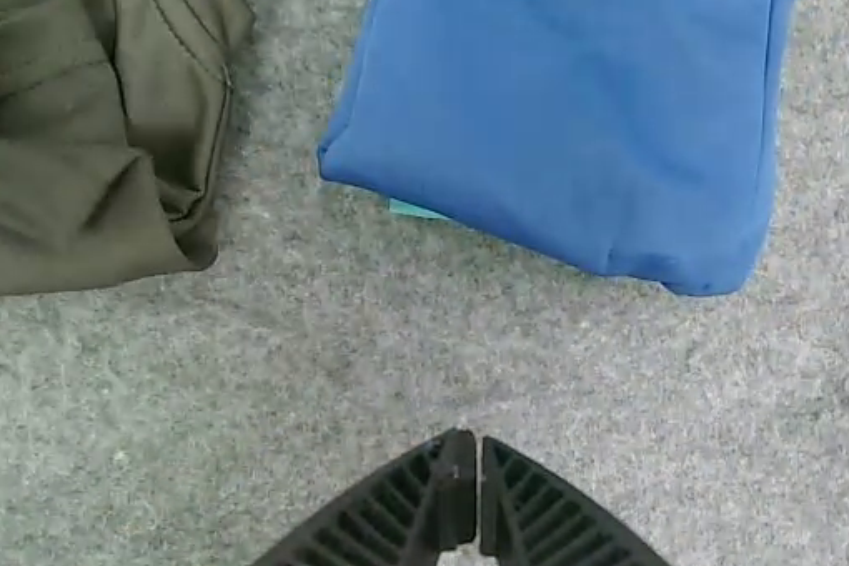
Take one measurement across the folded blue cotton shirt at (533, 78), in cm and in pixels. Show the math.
Actual size ≈ 13.9 cm
Edge pixels: (355, 50), (775, 117)
Size in the image = √((775 − 355)² + (117 − 50)²) = 425 px
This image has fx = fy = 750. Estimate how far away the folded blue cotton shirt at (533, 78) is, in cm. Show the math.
Depth = focal length × actual size / size in the image = 750 × 13.9 / 425 = 24.5 cm
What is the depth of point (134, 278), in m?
0.24
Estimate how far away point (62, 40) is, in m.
0.23
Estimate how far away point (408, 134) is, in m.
0.22
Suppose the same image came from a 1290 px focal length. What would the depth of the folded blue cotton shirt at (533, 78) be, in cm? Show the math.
Depth = focal length × actual size / size in the image = 1290 × 13.9 / 425 = 42.2 cm
